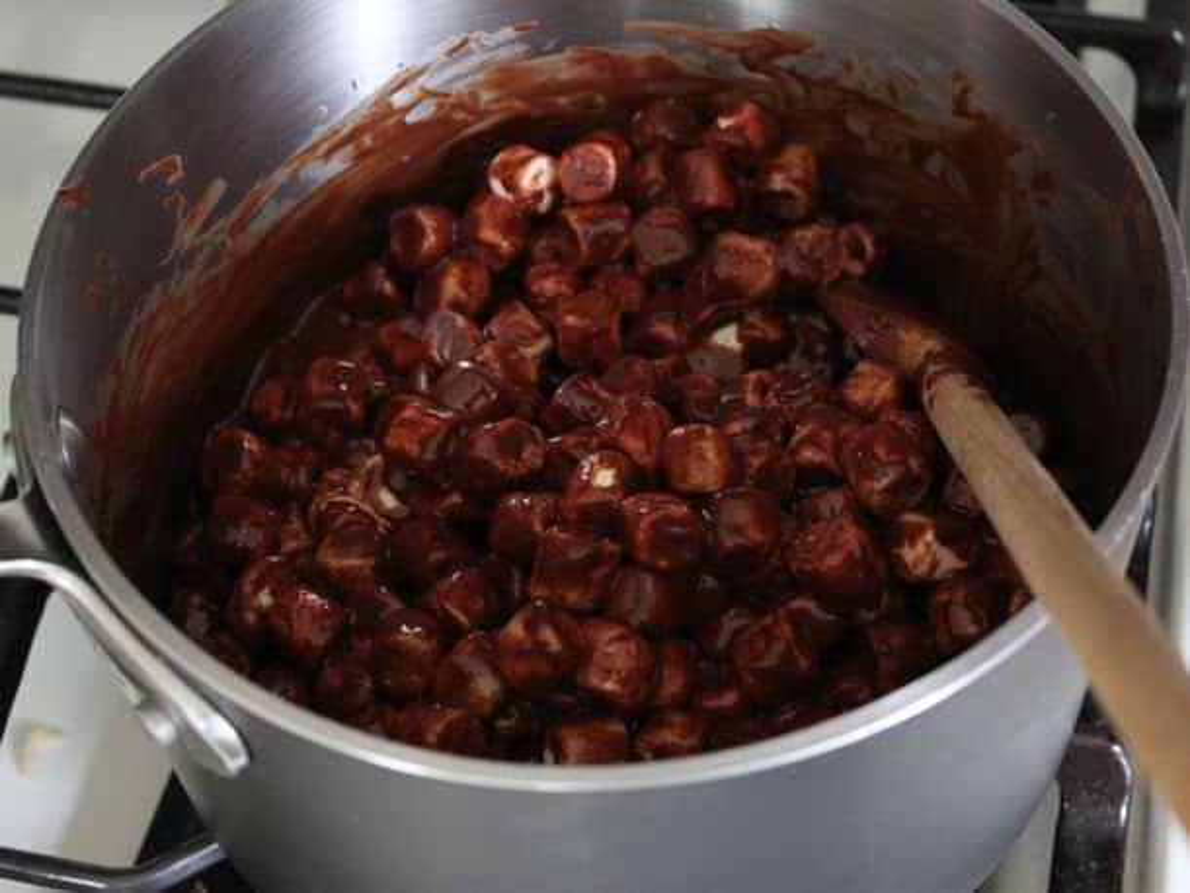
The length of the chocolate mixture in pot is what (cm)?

20 cm.

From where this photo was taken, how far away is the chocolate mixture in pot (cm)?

55 cm.

